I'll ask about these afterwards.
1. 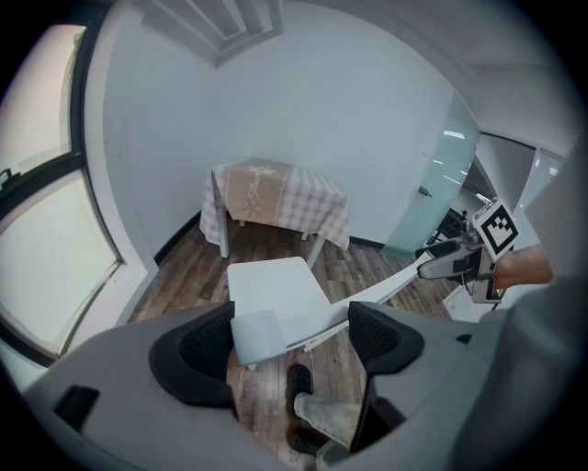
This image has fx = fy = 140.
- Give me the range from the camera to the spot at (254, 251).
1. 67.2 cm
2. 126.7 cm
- 2
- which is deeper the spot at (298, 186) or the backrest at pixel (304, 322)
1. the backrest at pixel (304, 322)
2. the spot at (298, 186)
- 2
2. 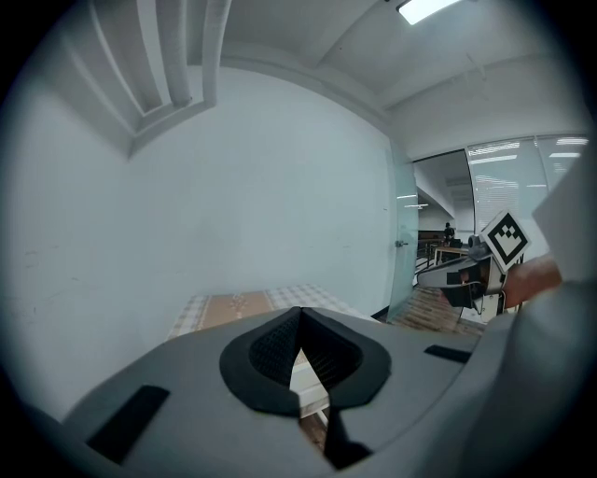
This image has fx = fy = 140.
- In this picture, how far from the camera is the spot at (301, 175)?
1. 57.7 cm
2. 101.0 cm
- 2
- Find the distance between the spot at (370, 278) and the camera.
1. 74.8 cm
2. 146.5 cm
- 2
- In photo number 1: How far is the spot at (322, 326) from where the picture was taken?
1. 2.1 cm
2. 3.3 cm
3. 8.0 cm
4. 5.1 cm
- 3
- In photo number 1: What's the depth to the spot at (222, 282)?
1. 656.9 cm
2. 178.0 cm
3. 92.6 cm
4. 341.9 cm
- 3
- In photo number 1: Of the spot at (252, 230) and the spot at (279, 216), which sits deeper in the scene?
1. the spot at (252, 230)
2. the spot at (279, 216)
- 1
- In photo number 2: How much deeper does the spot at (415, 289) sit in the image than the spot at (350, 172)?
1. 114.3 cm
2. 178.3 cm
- 1
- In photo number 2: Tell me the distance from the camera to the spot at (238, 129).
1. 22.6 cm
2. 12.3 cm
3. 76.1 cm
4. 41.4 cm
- 3
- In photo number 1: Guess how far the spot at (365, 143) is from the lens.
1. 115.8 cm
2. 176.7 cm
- 1
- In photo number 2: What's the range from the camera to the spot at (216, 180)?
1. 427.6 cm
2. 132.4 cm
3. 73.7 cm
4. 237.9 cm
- 3
